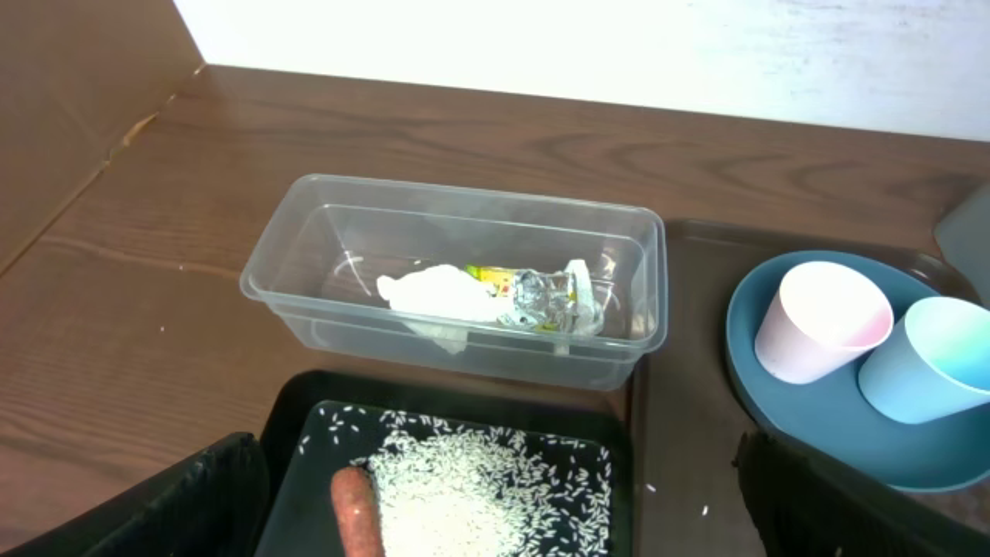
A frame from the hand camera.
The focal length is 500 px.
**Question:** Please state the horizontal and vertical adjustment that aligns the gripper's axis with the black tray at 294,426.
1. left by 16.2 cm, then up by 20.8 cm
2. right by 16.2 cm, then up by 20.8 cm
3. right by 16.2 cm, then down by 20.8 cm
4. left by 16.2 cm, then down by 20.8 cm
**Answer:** 4. left by 16.2 cm, then down by 20.8 cm

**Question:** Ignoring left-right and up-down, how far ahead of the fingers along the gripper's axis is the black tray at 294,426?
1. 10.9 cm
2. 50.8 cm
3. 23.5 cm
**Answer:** 3. 23.5 cm

